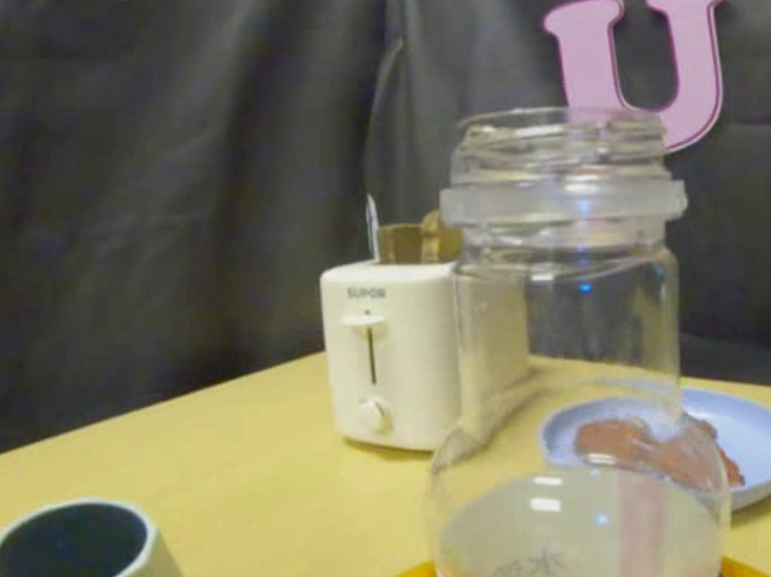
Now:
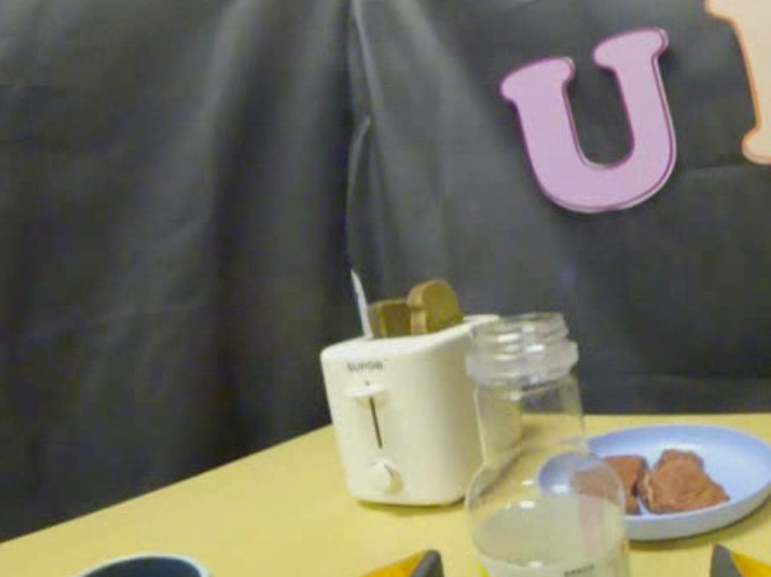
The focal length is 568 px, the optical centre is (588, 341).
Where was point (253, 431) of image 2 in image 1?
[245, 350]
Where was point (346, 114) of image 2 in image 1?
[378, 36]
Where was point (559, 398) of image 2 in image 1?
moved
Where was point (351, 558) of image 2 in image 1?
[329, 506]
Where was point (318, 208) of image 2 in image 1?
[339, 129]
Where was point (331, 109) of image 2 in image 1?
[363, 31]
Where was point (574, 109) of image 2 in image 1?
[619, 49]
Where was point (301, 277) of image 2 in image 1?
[313, 195]
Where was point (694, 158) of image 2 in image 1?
[740, 112]
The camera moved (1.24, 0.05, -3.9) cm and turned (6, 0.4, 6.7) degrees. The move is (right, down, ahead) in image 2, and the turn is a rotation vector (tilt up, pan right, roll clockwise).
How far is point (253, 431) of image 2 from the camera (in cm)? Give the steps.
Match in image 1: (245, 350)
Lens distortion: too large to triangulate
Estimated depth ≈ 84.7 cm
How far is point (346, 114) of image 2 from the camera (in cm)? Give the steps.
Match in image 1: (378, 36)
Lens distortion: too large to triangulate
Estimated depth ≈ 102.1 cm
